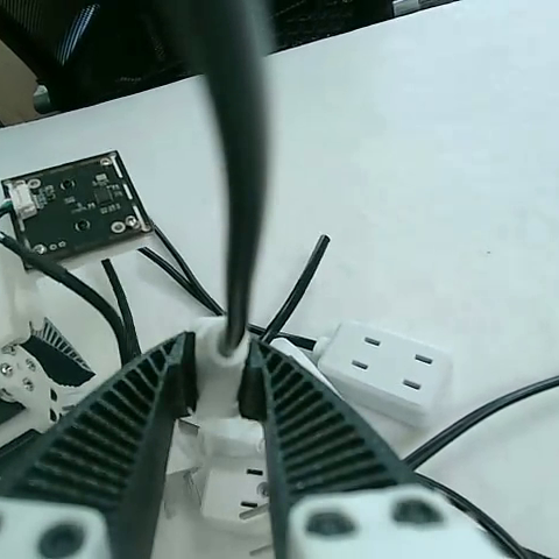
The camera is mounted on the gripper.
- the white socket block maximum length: 2.3 in
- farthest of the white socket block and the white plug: The white socket block
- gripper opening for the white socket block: 1.3 in
